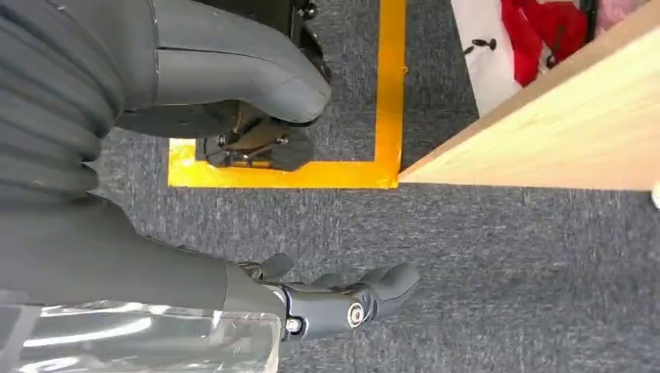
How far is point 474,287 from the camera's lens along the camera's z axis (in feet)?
2.483

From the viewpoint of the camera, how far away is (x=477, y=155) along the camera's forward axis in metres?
0.459

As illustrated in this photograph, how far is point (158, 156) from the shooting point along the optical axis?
2.561ft

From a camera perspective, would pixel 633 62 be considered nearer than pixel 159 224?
Yes

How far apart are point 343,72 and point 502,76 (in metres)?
0.341

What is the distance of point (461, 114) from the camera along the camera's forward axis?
78.6cm

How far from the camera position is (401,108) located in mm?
786

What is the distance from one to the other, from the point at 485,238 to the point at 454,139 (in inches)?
17.10

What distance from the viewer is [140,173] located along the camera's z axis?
777 millimetres

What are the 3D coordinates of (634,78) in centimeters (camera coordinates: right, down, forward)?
(18.6, -6.8, 20.4)

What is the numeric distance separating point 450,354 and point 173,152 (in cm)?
78.1

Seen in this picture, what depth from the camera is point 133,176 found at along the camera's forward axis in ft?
2.546

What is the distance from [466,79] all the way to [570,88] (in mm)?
621

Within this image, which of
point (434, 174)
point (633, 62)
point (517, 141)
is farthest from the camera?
point (434, 174)

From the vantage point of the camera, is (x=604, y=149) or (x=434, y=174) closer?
(x=604, y=149)

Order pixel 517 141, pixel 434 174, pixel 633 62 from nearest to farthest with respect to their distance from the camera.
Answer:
1. pixel 633 62
2. pixel 517 141
3. pixel 434 174

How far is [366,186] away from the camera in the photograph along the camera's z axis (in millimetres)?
771

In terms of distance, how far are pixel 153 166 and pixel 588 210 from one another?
1.015 meters

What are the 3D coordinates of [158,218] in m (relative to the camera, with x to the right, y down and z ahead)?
(-0.395, 0.069, 0.770)

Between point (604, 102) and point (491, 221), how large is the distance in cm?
56.5

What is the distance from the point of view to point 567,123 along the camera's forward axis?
299 mm

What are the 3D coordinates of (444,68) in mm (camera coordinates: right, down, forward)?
(269, -284, 793)
